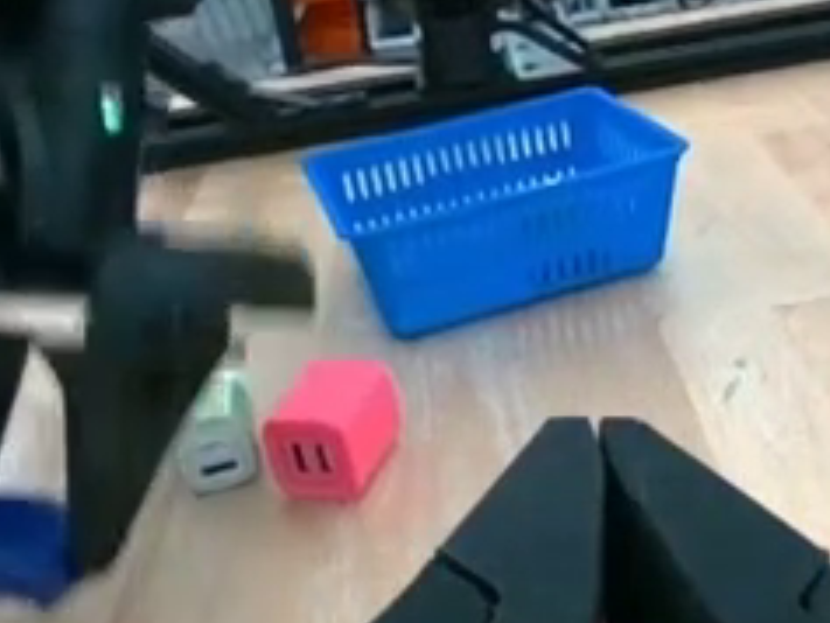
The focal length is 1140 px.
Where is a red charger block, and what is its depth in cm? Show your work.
Position in the image: (330, 425)
Edge pixels: (332, 362), (332, 498)
Apparent span = 498 - 362 = 136 px
Real span ~ 4.8 cm
Distance = focal length * real span / apparent span = 1140 * 4.8 / 136 = 40.2 cm
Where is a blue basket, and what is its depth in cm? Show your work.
Position in the image: (495, 208)
Edge pixels: (354, 247), (673, 168)
Apparent span = sqrt((673 - 354)**2 + (247 - 168)**2) = 329 px
Real span ~ 13.7 cm
Distance = focal length * real span / apparent span = 1140 * 13.7 / 329 = 47.5 cm
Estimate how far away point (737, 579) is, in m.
0.07
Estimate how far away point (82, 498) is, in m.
0.32
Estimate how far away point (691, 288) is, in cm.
48.5
